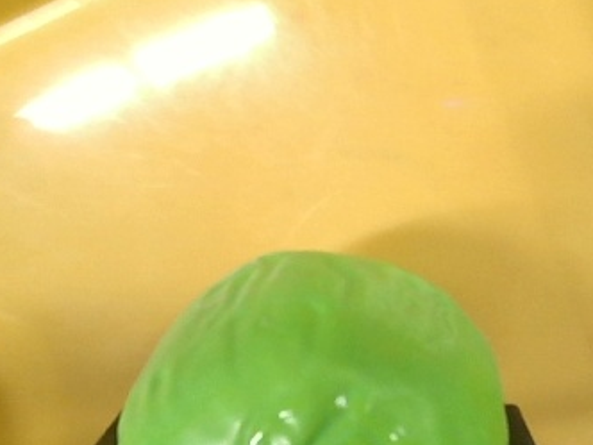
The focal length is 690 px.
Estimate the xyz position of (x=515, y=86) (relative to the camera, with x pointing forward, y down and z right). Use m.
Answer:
(0.175, -0.035, 0.057)

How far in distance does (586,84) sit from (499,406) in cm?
8.9

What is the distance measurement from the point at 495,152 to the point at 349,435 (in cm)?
9.6

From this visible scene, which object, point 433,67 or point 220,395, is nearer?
point 220,395

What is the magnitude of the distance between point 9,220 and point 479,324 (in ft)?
0.47

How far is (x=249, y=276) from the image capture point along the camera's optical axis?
13.7 cm

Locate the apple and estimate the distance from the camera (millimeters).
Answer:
(313, 419), 111 millimeters

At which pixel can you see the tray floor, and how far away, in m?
(367,124), 0.186 m

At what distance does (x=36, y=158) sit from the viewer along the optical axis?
0.21 m

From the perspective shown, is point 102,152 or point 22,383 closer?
point 102,152

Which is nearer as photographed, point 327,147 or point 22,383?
point 327,147

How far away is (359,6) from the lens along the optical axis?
0.594ft

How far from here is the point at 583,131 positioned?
0.17m

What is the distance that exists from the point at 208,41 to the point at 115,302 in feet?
0.27

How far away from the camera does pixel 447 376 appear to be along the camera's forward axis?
0.12 metres

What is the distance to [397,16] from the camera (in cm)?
17.9

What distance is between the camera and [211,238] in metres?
0.20

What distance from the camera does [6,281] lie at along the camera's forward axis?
0.22m

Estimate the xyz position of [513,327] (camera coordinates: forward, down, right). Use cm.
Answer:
(18.6, 2.9, 5.9)
